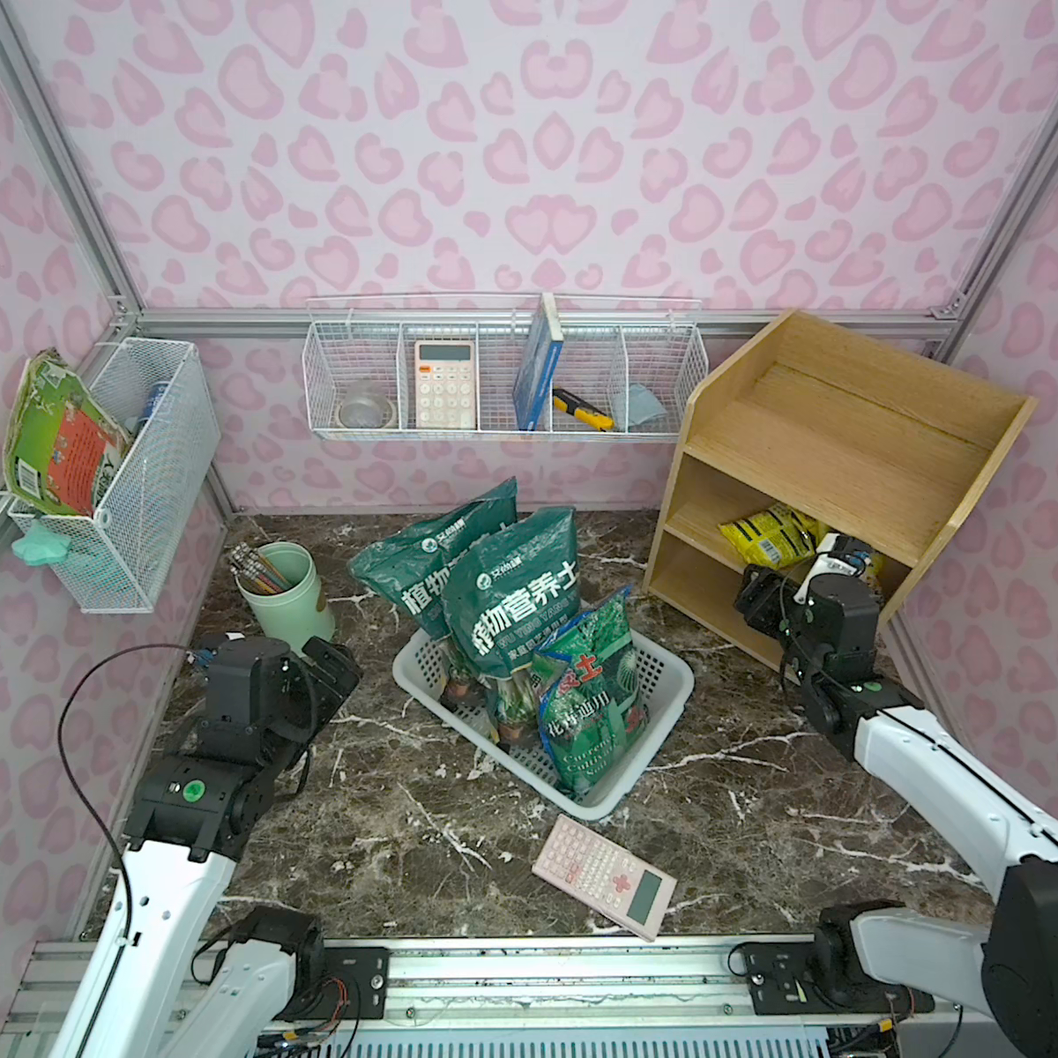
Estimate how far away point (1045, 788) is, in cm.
85.4
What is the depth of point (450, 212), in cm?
87.6
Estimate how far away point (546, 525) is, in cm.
78.0
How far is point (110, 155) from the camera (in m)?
0.814
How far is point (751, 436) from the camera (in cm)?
86.9
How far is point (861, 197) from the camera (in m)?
0.863
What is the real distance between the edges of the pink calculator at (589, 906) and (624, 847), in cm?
8.0
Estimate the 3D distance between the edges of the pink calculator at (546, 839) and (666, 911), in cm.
16.3
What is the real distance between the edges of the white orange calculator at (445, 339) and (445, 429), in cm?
12.9
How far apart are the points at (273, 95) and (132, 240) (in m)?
0.281
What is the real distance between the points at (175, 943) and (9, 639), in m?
0.502
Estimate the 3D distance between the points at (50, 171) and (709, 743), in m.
1.120
